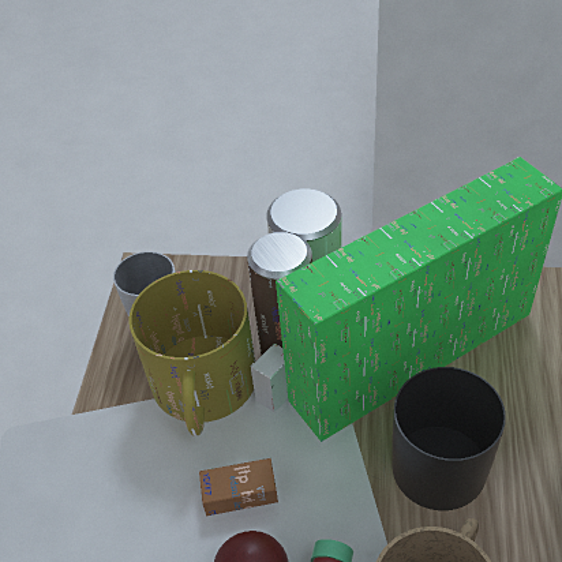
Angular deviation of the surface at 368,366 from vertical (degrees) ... 0
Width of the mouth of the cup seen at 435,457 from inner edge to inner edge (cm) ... 8.2
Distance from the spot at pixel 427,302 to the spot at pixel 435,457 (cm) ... 12.9
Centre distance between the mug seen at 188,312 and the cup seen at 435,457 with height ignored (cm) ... 23.0
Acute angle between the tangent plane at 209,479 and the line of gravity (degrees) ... 90
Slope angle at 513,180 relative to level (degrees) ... 0
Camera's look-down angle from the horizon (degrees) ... 47
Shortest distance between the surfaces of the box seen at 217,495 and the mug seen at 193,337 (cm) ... 2.9
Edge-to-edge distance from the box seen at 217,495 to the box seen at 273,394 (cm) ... 5.8
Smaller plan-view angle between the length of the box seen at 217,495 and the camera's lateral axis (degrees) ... 9
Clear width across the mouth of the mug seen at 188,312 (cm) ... 9.3
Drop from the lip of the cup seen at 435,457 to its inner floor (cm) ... 8.4
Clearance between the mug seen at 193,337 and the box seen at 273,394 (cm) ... 0.7
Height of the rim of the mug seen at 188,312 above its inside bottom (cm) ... 8.9
